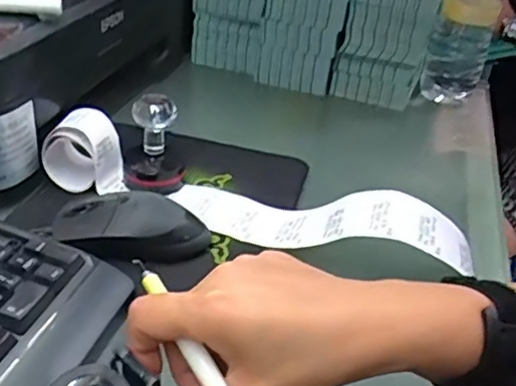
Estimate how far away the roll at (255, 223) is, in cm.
49.2
